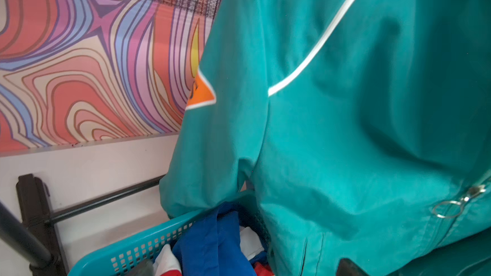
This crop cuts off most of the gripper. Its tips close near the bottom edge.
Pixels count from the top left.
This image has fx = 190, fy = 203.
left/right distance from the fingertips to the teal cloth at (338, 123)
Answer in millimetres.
89 millimetres right
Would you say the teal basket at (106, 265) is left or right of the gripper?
left
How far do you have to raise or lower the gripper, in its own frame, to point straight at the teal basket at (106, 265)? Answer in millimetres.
176 millimetres down
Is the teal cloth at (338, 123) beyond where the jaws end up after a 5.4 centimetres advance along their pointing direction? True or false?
true
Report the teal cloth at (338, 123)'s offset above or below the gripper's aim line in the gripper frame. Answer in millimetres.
39 millimetres up
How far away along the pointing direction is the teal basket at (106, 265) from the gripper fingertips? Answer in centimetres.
approx. 13.2 centimetres
